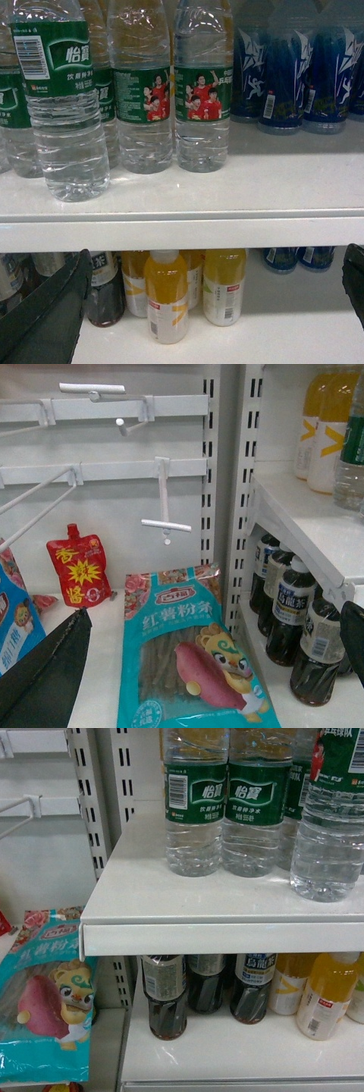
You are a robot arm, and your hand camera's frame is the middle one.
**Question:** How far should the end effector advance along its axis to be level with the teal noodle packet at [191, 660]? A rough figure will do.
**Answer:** Something like 9 inches.

